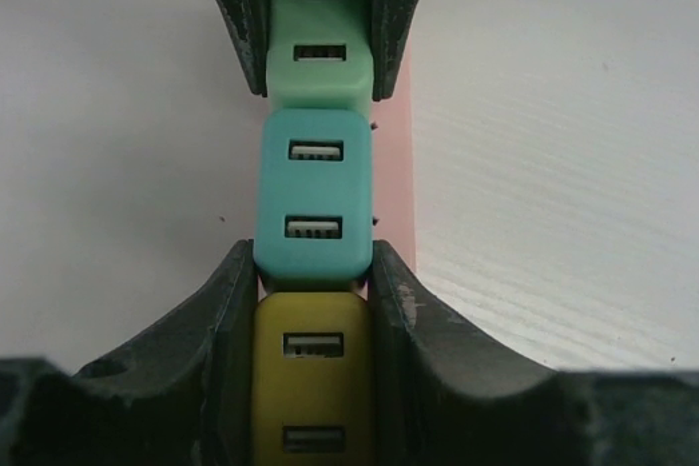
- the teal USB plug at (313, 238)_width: 2.5 centimeters
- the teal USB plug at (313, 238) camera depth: 12.4 centimeters
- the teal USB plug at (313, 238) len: 4.1 centimeters
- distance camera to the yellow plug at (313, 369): 11.4 centimeters
